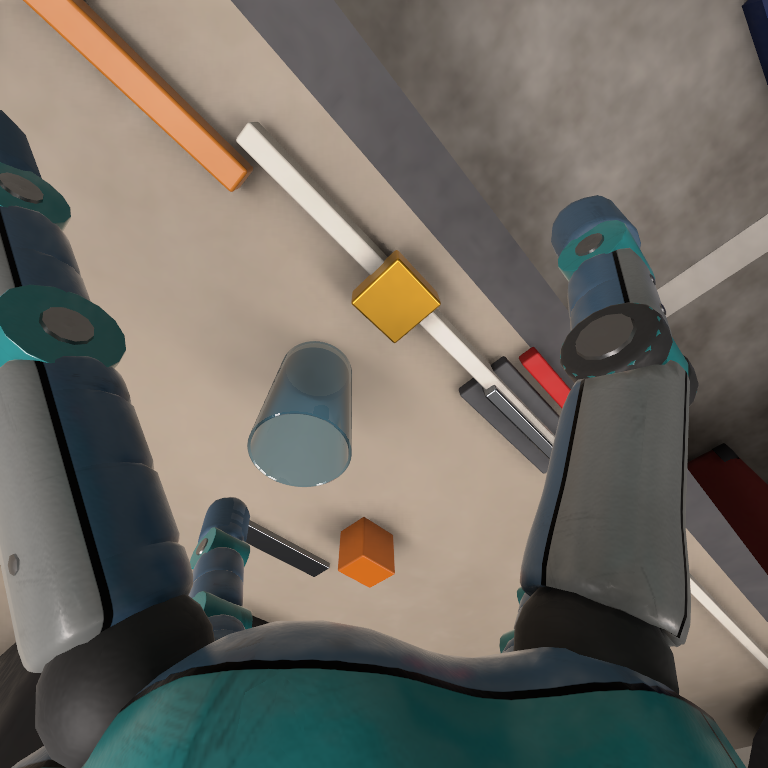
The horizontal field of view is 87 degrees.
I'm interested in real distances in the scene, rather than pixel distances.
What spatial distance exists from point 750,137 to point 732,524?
130.5cm

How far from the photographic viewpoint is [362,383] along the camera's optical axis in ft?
1.17

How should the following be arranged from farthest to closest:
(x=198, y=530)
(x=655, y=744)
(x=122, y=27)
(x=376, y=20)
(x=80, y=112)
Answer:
(x=376, y=20), (x=198, y=530), (x=80, y=112), (x=122, y=27), (x=655, y=744)

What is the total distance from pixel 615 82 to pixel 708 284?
0.71m

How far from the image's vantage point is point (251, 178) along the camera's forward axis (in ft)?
0.87

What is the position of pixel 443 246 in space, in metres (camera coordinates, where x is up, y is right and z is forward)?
(0.099, 0.043, 0.292)

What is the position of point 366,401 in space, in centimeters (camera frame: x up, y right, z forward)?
(-1.6, -1.6, 36.9)

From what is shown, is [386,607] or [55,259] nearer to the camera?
[55,259]

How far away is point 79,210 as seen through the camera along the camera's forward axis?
10.76 inches

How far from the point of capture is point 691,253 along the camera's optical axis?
1.26 meters

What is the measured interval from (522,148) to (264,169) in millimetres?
1077

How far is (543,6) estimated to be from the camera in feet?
3.05

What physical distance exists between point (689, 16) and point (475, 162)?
1.810 feet

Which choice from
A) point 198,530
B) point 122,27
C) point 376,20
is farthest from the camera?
point 376,20

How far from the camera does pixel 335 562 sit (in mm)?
510

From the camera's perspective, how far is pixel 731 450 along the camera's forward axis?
1651 mm

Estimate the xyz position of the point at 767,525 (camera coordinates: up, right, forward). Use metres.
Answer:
(-0.505, 1.370, 1.444)

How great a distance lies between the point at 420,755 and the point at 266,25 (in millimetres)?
303

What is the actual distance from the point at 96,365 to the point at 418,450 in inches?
14.41

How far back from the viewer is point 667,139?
1.08 m

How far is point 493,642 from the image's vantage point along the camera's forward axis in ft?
2.11

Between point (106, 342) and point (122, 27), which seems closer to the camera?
point (106, 342)

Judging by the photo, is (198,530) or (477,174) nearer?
(198,530)
